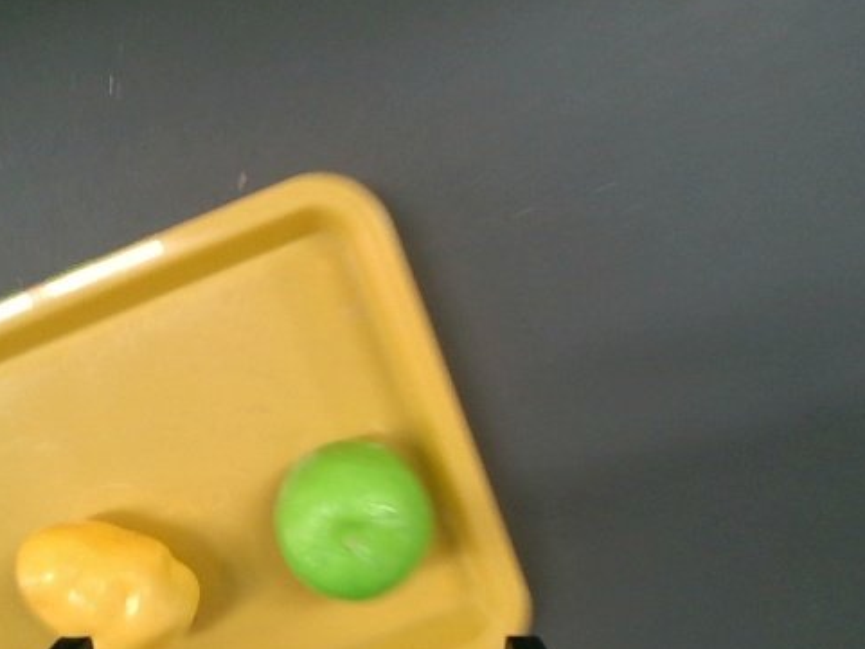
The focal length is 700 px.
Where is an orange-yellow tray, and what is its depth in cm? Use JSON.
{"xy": [144, 391], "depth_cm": 36.2}
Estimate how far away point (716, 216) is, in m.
0.348
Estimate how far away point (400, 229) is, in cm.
35.1
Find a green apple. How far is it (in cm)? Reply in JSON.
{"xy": [353, 507], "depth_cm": 30.5}
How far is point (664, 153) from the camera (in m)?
0.344
